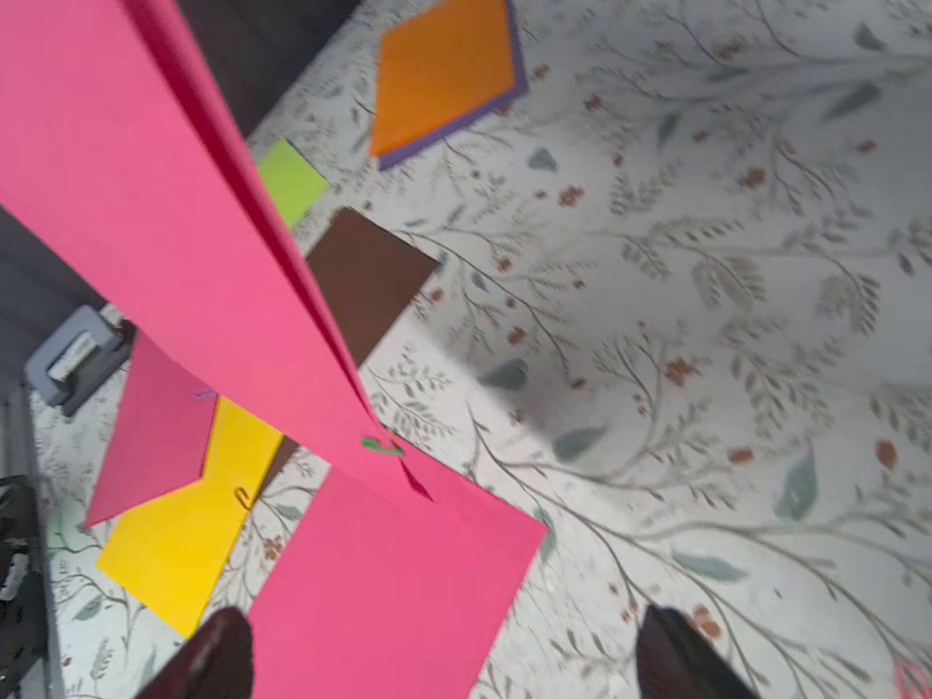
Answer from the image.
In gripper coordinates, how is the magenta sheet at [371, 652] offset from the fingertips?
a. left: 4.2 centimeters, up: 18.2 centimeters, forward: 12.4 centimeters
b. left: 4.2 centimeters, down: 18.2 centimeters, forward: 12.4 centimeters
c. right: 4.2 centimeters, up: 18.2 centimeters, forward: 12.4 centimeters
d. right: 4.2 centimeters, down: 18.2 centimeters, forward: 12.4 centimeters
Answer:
b. left: 4.2 centimeters, down: 18.2 centimeters, forward: 12.4 centimeters
